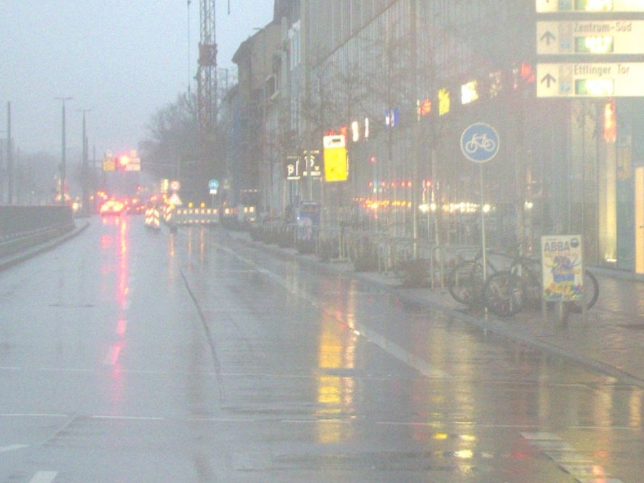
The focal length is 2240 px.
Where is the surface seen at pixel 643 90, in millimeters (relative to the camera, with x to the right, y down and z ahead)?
(4287, -2002, 29890)

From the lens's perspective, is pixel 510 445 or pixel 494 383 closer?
pixel 494 383

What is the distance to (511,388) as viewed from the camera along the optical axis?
34885 mm

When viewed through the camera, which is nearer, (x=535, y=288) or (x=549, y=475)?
(x=549, y=475)

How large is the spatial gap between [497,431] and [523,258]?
17.9 feet

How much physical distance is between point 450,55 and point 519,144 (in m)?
4.61

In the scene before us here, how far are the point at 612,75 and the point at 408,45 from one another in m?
2.76

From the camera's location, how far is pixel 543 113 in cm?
3451

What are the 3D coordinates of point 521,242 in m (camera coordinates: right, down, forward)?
(2.68, 0.02, 30.13)

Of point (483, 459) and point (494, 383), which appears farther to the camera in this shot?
point (483, 459)

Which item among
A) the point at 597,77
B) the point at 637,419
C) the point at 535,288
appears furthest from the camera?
the point at 637,419

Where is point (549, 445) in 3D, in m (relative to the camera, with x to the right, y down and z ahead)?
(3.05, 2.72, 29.98)

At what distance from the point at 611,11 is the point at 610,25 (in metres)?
0.19

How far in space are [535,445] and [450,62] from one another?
522 centimetres

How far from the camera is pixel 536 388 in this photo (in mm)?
29984

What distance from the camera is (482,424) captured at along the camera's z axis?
34843 mm

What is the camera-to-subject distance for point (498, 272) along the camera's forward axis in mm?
37479

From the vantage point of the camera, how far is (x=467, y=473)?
3481cm

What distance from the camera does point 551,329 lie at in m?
30.0

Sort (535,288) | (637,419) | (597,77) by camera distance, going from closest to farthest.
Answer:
1. (597,77)
2. (535,288)
3. (637,419)

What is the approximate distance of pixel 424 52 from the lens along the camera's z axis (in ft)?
99.0

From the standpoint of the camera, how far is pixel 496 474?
1367 inches

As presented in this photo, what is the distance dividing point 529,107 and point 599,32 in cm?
530
